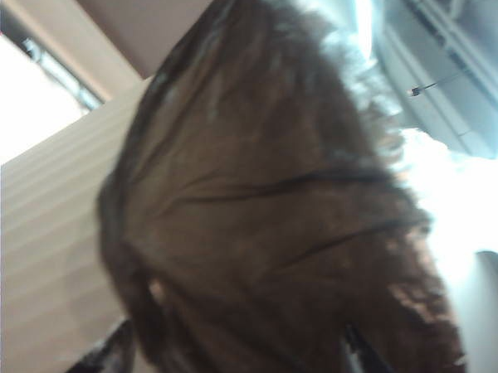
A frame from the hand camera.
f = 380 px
**Question:** What do the fingertips have to move, sideways, up/down and forward/back, to reach the black garbage bag located at (261, 232) (cm)? Roughly is fine.
**Answer:** right by 1, up by 2 and forward by 2

